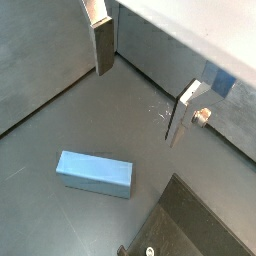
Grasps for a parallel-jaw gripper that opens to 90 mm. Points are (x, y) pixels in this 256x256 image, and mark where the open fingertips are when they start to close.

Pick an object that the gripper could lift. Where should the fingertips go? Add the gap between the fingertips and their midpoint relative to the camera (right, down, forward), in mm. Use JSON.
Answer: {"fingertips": [[93, 213], [101, 152]], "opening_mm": 72, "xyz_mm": [-40, 57, 233]}

